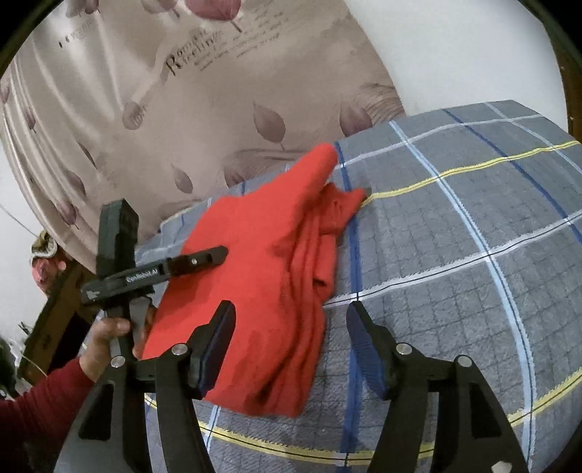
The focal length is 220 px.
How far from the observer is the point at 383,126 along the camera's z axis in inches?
12.37

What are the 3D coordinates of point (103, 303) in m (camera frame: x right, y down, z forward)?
(-0.195, 0.060, 0.165)

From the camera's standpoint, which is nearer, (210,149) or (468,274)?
(468,274)

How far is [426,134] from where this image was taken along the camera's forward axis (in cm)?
24.8

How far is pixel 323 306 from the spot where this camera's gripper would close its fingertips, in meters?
0.041

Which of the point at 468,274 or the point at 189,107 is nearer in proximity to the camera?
the point at 468,274

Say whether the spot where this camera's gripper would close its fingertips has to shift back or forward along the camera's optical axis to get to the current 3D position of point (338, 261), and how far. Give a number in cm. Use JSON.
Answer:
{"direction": "forward", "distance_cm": 5.9}

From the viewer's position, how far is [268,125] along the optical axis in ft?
1.186

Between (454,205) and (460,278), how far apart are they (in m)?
0.078

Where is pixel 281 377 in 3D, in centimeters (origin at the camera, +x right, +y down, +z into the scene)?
(-0.6, 7.9, 11.7)

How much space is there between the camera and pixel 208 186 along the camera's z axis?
1.664ft

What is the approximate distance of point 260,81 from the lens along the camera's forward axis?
0.973ft

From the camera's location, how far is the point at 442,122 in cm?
24.5

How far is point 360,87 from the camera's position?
0.290m

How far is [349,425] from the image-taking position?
0.088 metres

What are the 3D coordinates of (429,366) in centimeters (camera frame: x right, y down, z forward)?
(5.0, 4.3, 6.1)

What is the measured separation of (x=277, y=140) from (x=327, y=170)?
0.227 meters

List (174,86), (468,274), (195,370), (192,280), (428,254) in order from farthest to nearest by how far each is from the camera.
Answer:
(174,86), (192,280), (428,254), (468,274), (195,370)

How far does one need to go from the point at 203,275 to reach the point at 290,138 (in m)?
0.294

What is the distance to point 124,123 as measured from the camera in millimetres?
377

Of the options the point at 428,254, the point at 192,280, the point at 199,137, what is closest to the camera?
the point at 428,254

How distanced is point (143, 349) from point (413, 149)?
1.325 feet

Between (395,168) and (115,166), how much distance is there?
66.7cm

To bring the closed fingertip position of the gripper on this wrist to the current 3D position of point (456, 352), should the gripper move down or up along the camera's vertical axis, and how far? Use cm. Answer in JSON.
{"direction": "down", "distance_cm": 2.0}

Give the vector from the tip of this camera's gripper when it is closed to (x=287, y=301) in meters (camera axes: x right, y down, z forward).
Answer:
(-0.003, -0.001, 0.014)

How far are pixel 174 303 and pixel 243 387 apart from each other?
0.438 ft

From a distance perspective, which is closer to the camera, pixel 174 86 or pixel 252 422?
pixel 252 422
